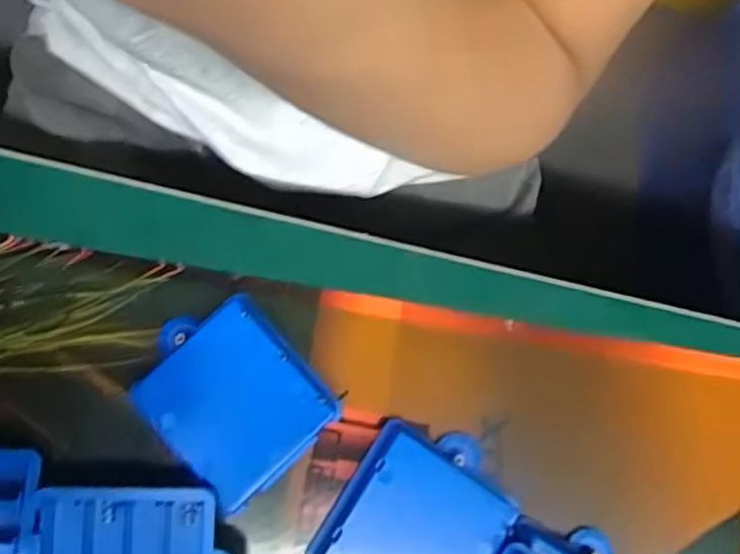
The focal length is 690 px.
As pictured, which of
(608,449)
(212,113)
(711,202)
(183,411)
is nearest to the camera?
(183,411)

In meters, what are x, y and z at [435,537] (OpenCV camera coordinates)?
(0.025, 0.103, 0.288)

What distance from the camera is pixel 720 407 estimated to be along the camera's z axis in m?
0.319

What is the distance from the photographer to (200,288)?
308mm

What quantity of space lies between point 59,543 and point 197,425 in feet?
0.229

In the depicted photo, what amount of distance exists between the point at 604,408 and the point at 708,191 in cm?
70.7

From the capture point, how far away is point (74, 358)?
0.976 ft

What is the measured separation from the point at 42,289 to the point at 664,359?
280 mm

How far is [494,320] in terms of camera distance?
1.032ft

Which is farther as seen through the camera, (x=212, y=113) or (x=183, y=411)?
(x=212, y=113)

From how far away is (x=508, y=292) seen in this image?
324 millimetres

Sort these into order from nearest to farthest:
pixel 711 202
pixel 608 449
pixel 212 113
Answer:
pixel 608 449
pixel 212 113
pixel 711 202

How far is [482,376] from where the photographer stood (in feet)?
1.029

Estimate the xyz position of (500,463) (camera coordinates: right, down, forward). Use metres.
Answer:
(0.055, 0.079, 0.308)

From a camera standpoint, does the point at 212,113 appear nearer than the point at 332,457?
No

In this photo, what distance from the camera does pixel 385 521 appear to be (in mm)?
287

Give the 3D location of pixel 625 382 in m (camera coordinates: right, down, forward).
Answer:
(0.114, 0.046, 0.323)

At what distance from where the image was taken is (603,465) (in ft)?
1.043

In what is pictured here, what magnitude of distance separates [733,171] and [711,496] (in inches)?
27.04

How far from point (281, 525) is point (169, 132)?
0.251m

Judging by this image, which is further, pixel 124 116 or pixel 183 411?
pixel 124 116

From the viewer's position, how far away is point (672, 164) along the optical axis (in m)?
1.039
